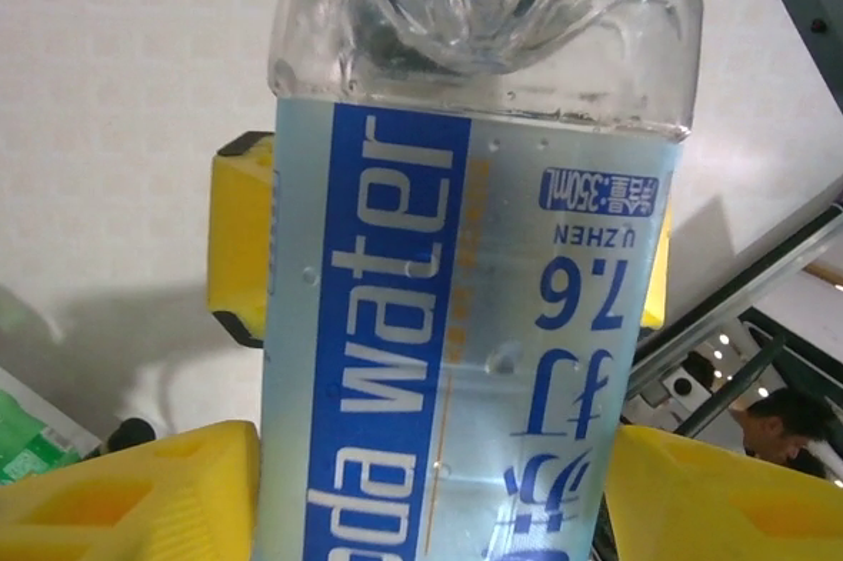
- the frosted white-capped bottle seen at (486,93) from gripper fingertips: 60 millimeters
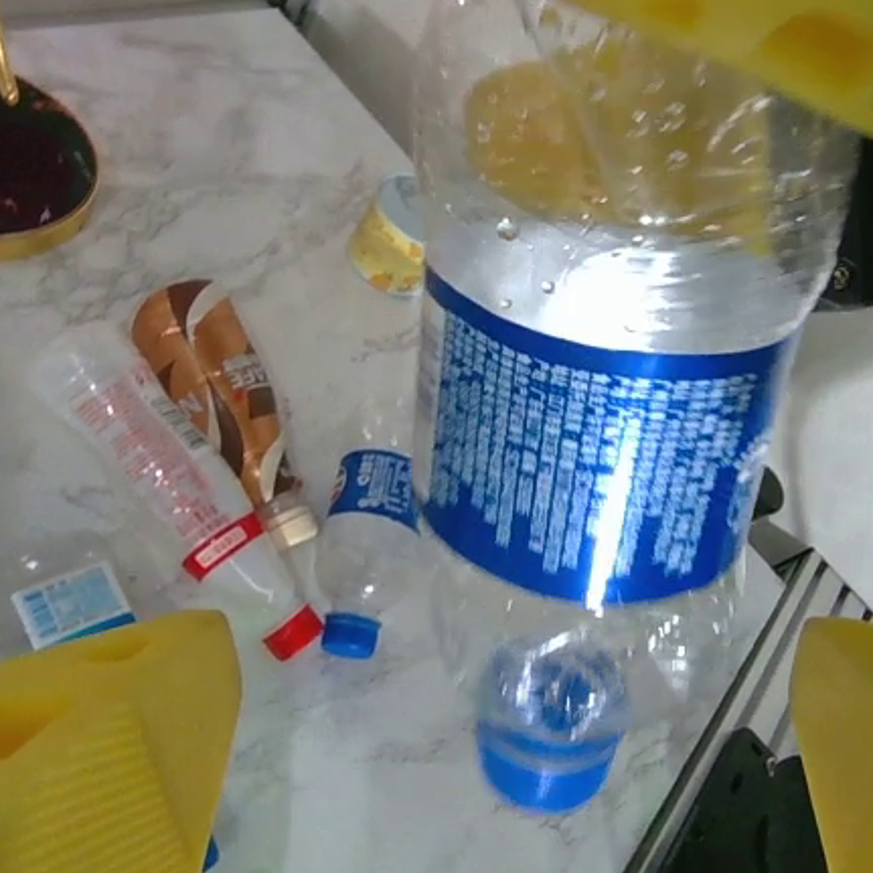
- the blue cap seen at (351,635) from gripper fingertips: 359 millimeters
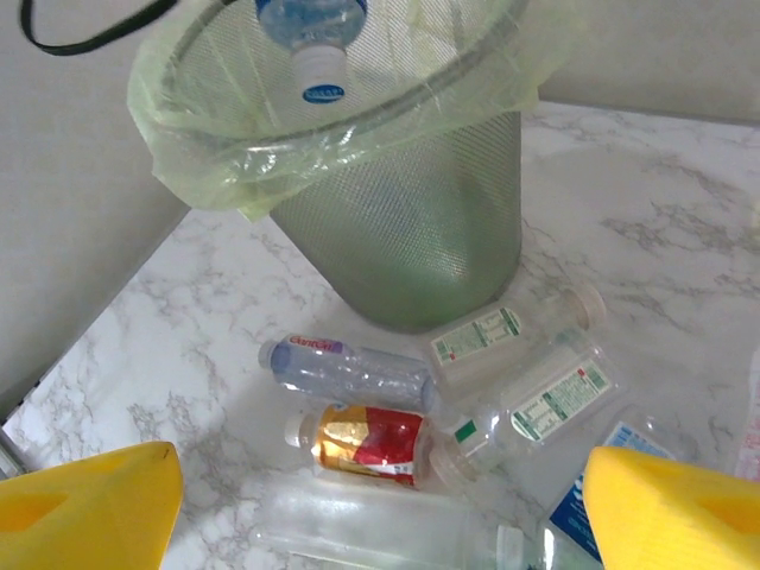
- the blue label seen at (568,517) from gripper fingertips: 282 millimeters
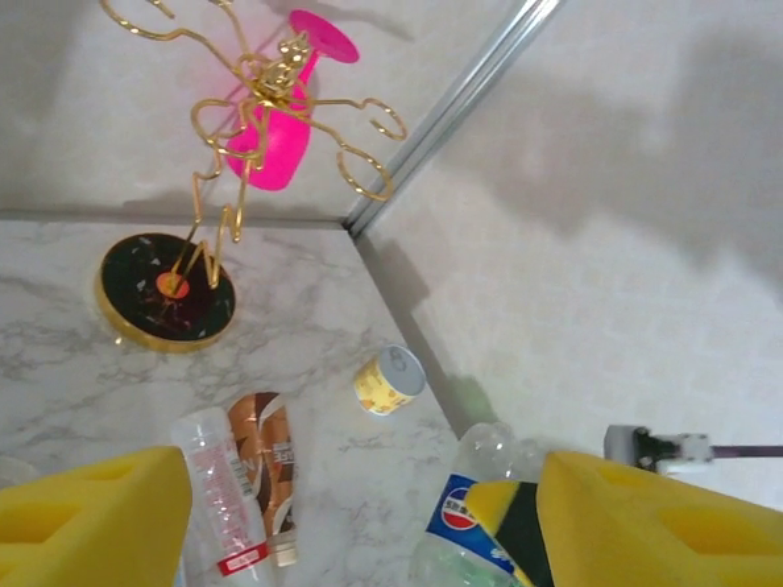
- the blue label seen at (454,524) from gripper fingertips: 259 millimeters
